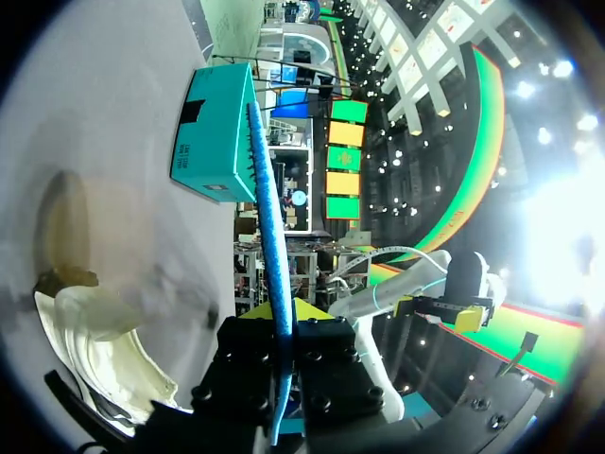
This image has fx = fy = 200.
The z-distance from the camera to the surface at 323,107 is 6010 mm.
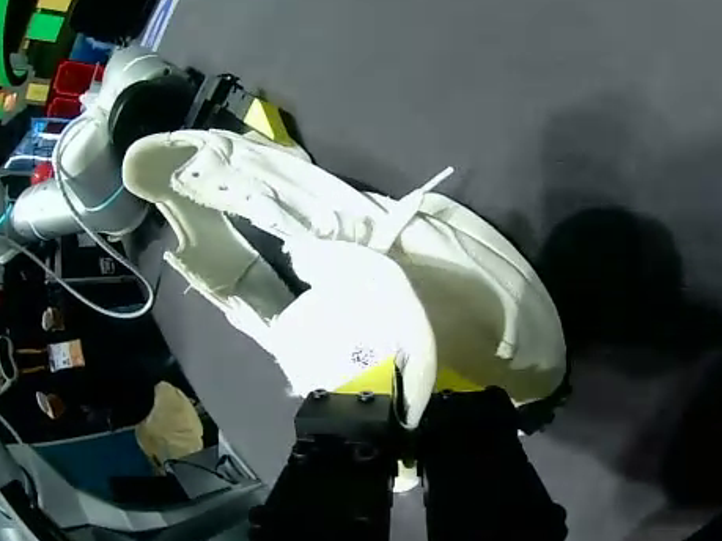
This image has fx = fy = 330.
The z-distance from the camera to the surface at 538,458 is 148 mm.
